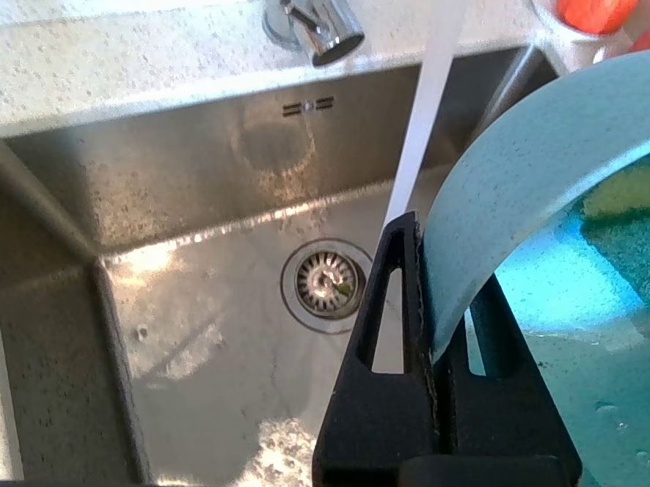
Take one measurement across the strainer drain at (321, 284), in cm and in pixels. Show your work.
Real size ≈ 10.6 cm
Edges: (309, 327), (335, 239)
Apparent size = √((335 - 309)² + (327 - 239)²) = 92 px
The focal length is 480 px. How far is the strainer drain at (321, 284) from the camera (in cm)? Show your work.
Depth = focal length × real size / apparent size = 480 × 10.6 / 92 = 55.3 cm
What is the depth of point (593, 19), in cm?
46.8
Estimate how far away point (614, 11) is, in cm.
46.4
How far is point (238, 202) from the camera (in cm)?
50.4
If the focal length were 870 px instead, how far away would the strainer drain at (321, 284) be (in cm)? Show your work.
Depth = focal length × real size / apparent size = 870 × 10.6 / 92 = 100.2 cm
